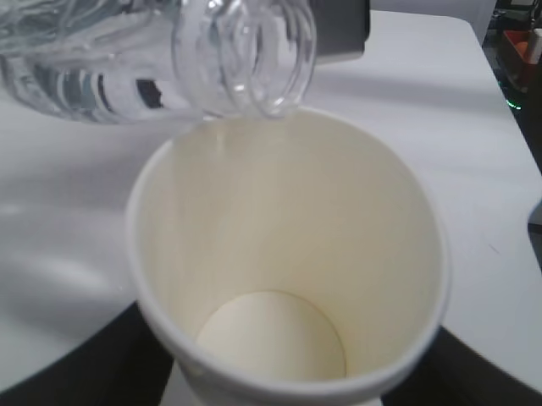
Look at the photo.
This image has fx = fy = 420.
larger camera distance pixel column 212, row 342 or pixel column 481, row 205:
pixel column 481, row 205
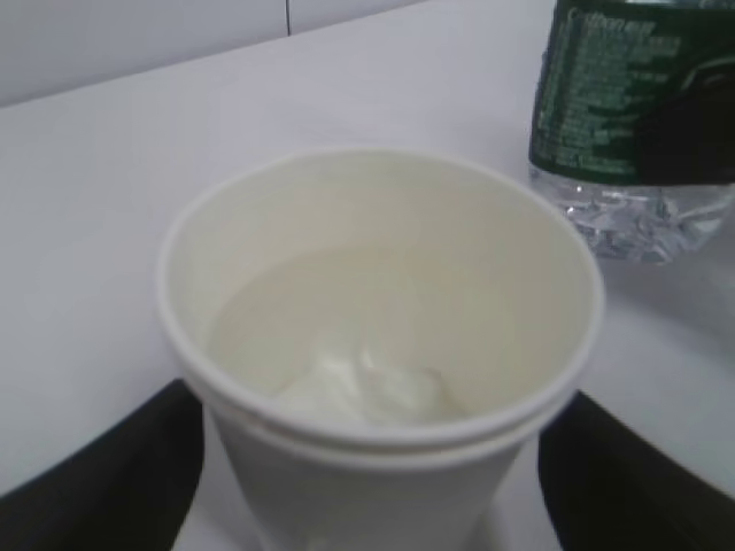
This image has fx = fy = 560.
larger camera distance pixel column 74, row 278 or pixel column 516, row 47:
pixel column 516, row 47
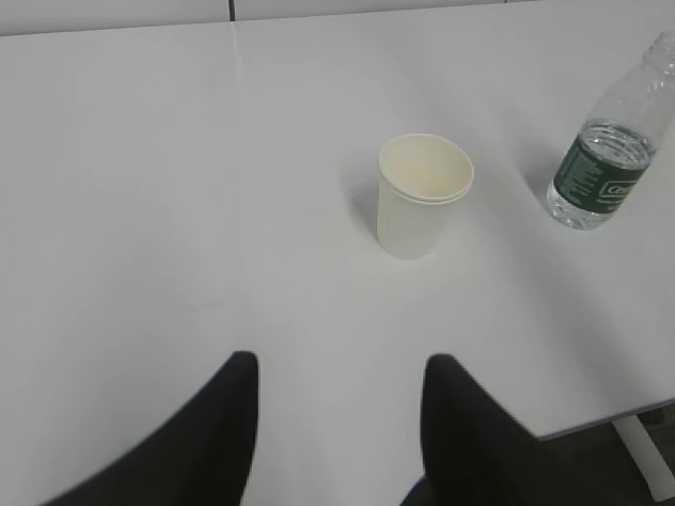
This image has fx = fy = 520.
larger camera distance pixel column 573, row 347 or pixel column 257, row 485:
pixel column 573, row 347
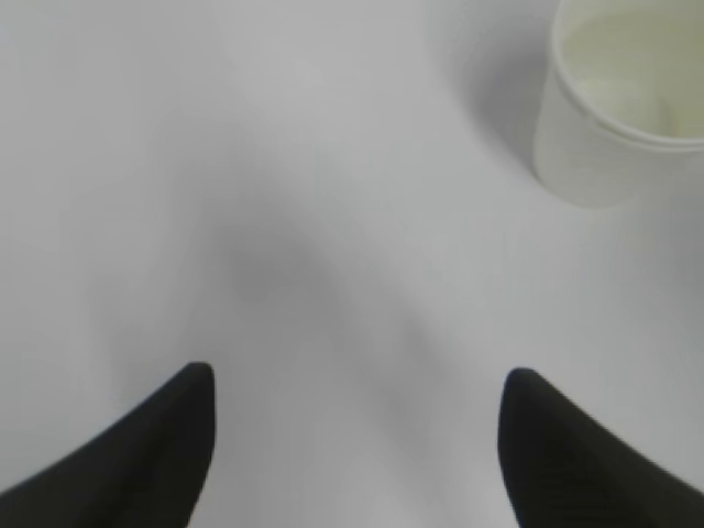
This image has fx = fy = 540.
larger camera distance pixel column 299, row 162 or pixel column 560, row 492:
pixel column 299, row 162
